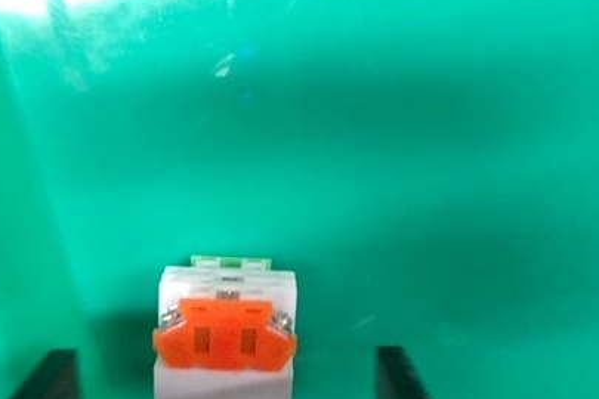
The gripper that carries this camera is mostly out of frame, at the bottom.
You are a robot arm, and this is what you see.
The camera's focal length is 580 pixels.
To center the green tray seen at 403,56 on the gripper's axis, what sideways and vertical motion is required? Right by 1.9 in, up by 3.8 in
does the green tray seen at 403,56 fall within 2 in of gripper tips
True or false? False
